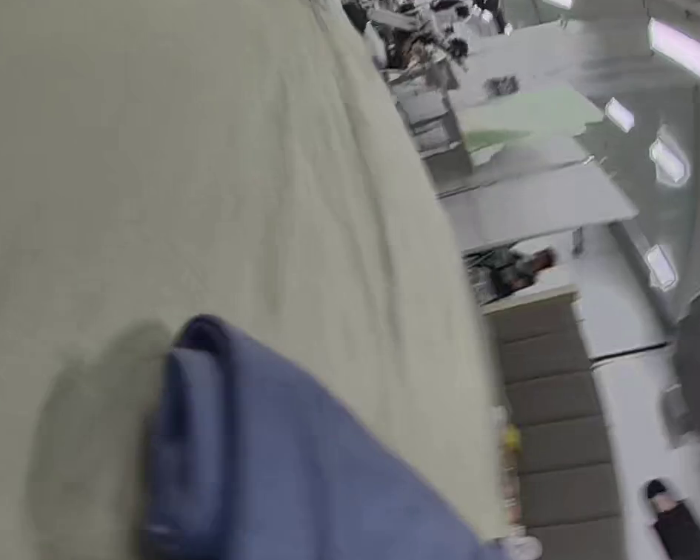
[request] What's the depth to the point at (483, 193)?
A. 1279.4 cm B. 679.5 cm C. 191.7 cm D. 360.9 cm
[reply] D. 360.9 cm
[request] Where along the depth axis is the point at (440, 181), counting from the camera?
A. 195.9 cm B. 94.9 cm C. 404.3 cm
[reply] C. 404.3 cm
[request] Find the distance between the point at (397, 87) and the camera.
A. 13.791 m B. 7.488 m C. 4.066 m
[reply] C. 4.066 m
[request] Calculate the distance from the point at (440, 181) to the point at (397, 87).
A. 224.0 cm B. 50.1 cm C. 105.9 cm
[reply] C. 105.9 cm
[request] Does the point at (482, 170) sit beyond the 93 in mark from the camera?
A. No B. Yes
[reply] B. Yes
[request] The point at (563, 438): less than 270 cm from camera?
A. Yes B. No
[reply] A. Yes
